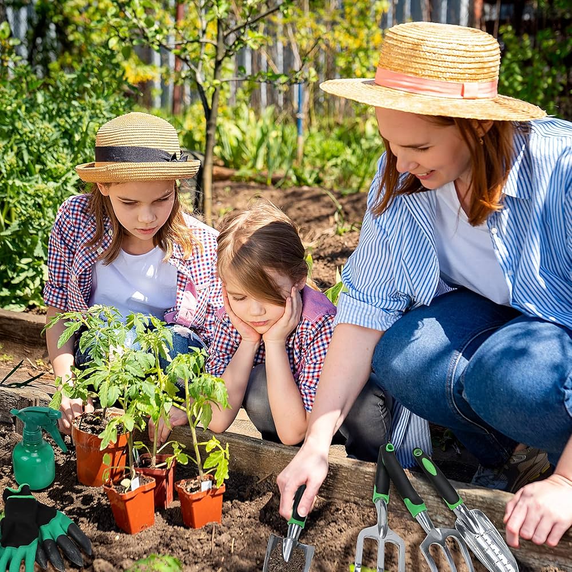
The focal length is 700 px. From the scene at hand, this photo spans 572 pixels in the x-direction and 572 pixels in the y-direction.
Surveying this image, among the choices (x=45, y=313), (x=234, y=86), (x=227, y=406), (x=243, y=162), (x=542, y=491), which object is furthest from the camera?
(x=234, y=86)

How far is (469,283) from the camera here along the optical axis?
176 centimetres

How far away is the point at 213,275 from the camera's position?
2258mm

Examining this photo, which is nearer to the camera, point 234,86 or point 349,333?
point 349,333

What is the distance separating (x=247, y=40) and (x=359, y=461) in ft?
7.70

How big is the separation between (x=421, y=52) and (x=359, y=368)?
2.41 feet

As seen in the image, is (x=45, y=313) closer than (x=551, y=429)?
No

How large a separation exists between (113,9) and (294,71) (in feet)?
3.11

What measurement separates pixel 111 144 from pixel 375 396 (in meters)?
1.08

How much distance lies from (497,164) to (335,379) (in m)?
0.61

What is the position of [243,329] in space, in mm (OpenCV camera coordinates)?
(-113, 116, 1884)

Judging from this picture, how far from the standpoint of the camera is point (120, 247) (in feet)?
7.37

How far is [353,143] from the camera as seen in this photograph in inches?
229

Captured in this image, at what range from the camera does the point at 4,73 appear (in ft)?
13.4

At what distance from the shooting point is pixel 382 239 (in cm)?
176

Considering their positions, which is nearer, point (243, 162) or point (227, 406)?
point (227, 406)

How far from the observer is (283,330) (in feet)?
6.00

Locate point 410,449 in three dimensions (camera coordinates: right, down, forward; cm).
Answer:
(33, 44, 188)

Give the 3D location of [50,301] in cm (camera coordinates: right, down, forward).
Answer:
(-76, 5, 227)

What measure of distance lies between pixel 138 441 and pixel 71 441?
36cm

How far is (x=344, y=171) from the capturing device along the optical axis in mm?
5270

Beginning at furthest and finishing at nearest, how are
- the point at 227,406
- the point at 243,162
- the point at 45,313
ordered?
the point at 243,162 > the point at 45,313 > the point at 227,406

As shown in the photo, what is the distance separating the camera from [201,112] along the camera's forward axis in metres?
6.74
